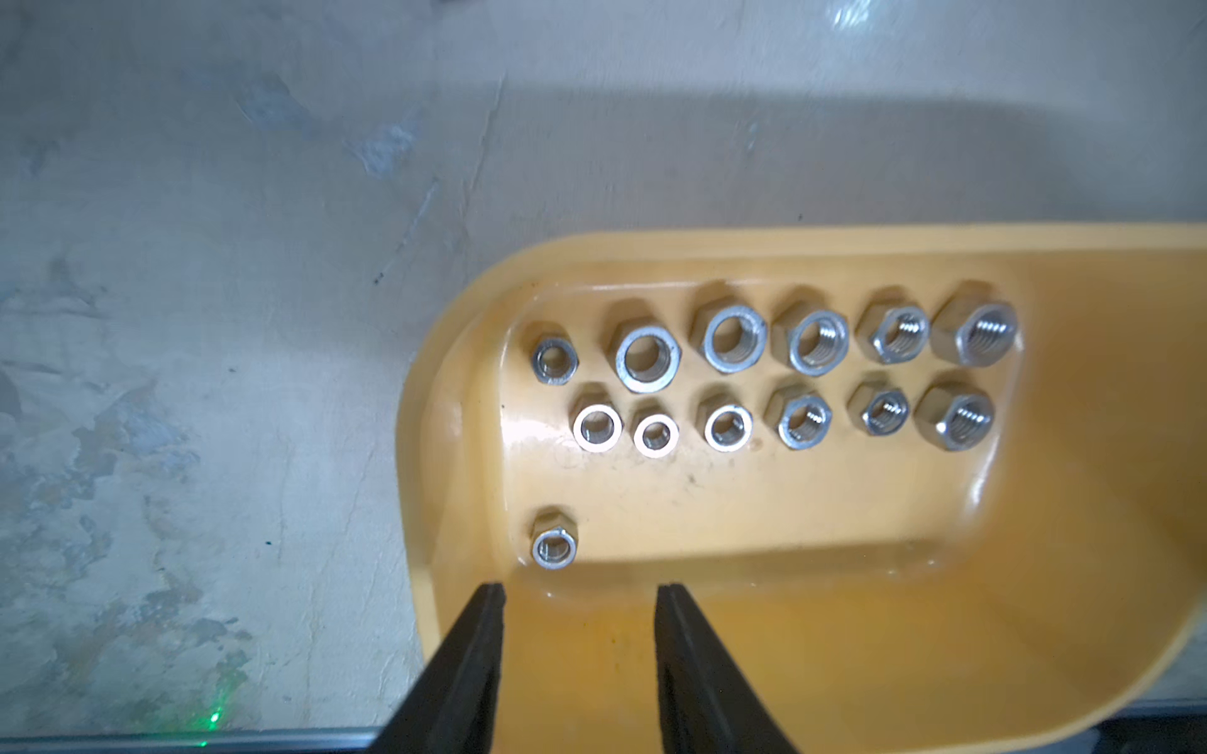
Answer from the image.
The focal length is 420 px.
> I need the width of the small nut at (731, 357). Round it.
3 cm
> Depth estimate for the small nut at (731, 357), please.
Options: 32 cm | 16 cm
16 cm
